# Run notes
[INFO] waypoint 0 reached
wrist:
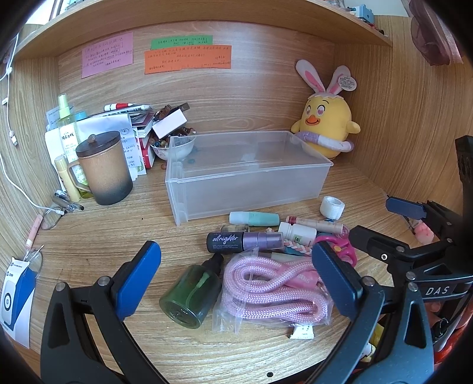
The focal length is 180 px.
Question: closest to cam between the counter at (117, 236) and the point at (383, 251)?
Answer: point at (383, 251)

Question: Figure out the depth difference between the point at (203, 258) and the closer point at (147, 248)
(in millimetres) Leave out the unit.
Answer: 117

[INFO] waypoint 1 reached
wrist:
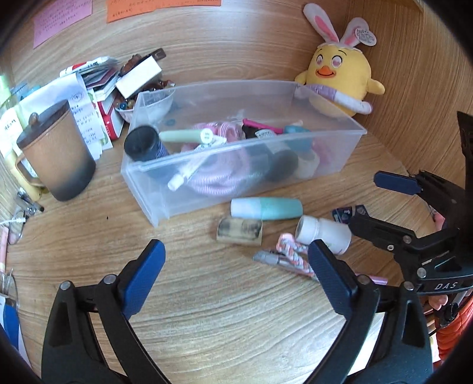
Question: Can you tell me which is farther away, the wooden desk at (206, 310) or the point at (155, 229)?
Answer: point at (155, 229)

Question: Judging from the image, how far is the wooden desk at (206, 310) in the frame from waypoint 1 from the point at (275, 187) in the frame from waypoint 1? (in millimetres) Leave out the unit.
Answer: 143

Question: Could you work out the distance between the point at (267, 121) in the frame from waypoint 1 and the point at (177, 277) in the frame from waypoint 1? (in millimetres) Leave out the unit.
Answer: 276

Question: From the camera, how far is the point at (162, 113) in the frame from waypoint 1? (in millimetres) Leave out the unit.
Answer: 230

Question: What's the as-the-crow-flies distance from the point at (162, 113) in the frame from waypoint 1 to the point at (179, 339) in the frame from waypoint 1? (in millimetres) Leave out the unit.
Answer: 270

